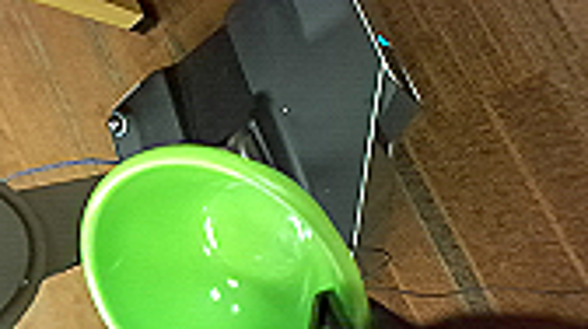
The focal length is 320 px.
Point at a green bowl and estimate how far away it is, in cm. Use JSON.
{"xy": [211, 246], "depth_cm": 17.3}
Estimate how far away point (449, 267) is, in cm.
75.1
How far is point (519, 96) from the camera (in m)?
0.647
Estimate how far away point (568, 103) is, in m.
0.617
